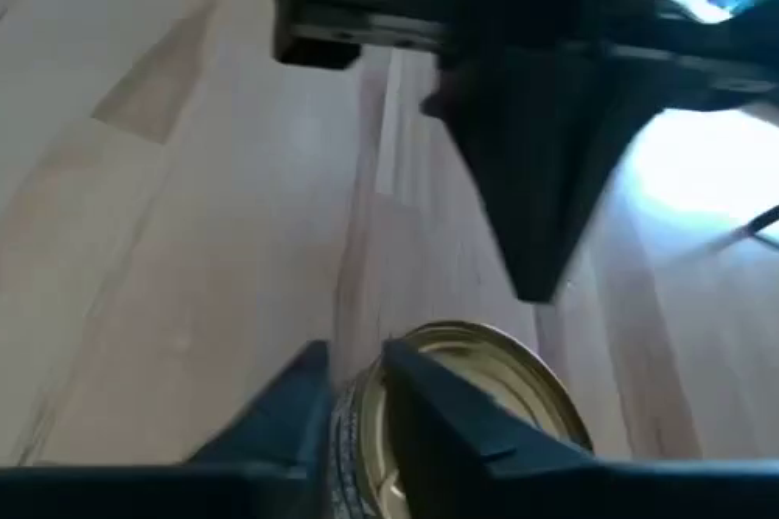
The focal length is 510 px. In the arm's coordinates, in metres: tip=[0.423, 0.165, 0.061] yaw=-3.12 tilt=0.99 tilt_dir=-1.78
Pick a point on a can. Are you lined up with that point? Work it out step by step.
Can: at (478, 351)
Where the gripper would land, going straight down: (278, 442)
Gap right in the picture ≈ 0.064 m
Gap up in the picture ≈ 0.032 m
Picture right, in the arm's axes = (cos(yaw), sin(yaw)) = (cos(-3.12), sin(-3.12)) = (-1.000, -0.022)
Picture up, in the arm's axes = (-sin(yaw), cos(yaw)) = (0.022, -1.000)
Move = gap right × picture right + gap up × picture up = 0.064 × (-1.000, -0.022) + 0.032 × (0.022, -1.000) = (-0.063, -0.033) m
Target = tip + move = (0.423, 0.165) + (-0.063, -0.033) = (0.360, 0.132) m
Distance to move = √((-0.063)² + (-0.033)²) = 0.071 m
Lined up (within 0.02 m)? 0.071 ≥ 0.02, so no
